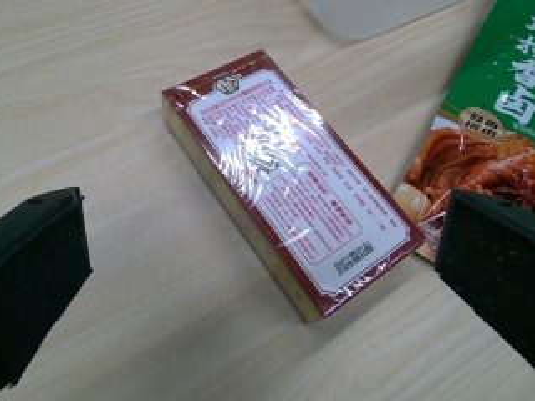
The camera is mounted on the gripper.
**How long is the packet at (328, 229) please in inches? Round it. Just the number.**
5

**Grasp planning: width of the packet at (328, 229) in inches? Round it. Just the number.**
2

